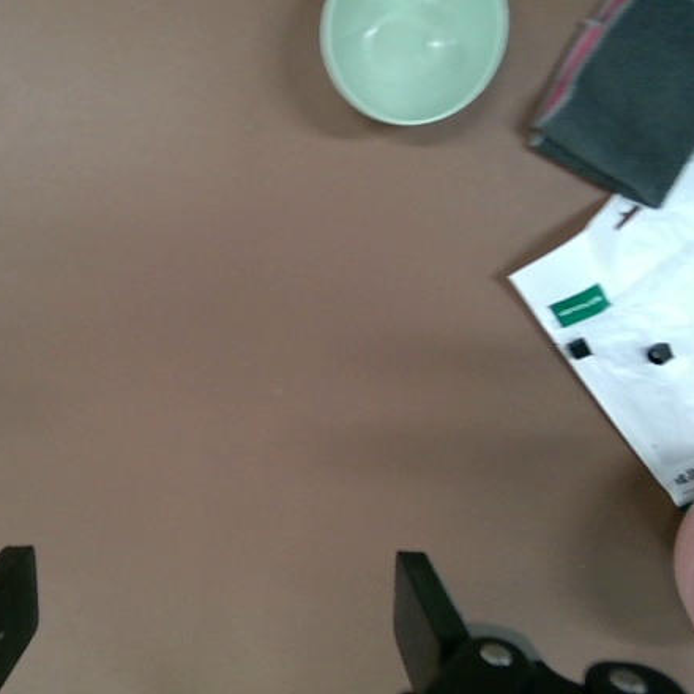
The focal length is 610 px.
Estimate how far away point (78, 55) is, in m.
0.463
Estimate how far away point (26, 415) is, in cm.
53.2
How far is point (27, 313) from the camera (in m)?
0.511
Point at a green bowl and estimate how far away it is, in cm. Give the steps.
Position in the image: (412, 32)
Edge pixels: (320, 43), (505, 43)
Size in the image = 505 − 320 = 185 px
Physical size ≈ 12.5 cm
Depth = focal length × physical size / size in the image = 610 × 12.5 / 185 = 41.2 cm
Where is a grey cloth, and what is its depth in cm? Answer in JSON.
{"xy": [638, 108], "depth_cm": 44.7}
